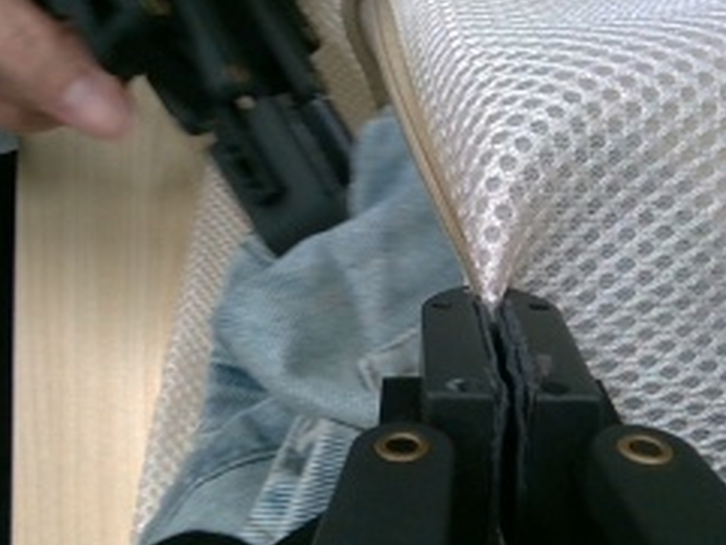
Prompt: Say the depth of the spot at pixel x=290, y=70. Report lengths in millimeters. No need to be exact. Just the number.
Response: 184

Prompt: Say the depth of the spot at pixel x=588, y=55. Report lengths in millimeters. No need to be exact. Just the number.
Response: 124

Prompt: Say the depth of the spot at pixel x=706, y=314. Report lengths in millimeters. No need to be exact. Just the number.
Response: 123

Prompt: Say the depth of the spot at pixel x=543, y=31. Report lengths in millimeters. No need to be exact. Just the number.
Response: 141

